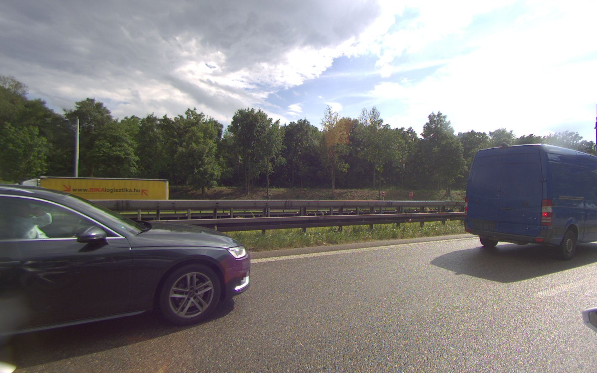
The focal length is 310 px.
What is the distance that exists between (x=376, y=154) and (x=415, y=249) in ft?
173

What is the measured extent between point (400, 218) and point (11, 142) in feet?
104

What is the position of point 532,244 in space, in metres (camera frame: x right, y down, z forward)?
(5.01, 1.17, 6.64)

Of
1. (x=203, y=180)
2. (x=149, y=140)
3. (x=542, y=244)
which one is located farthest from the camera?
(x=149, y=140)

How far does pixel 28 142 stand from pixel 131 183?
43.8 ft

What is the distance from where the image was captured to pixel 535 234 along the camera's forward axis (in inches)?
261

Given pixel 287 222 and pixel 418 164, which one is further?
pixel 418 164

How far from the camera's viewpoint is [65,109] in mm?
51372

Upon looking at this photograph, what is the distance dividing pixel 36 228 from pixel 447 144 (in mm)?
68527

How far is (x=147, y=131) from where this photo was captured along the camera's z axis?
52.3m

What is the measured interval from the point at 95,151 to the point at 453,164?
64476 mm

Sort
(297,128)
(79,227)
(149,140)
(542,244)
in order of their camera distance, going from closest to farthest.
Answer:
(79,227)
(542,244)
(149,140)
(297,128)

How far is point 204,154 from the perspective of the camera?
157ft

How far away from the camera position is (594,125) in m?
24.3

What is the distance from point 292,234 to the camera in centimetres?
808

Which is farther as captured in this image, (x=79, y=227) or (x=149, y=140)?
(x=149, y=140)

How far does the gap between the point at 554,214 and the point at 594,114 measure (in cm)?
2556

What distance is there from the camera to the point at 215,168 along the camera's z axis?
158 ft

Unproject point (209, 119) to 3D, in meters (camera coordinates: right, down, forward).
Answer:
(-16.83, -12.29, 56.26)

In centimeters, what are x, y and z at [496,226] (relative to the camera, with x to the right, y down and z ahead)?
(463, 85, 726)

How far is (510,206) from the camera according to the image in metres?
7.01

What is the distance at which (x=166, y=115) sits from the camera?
54.2 m

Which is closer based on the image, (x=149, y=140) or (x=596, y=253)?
(x=596, y=253)
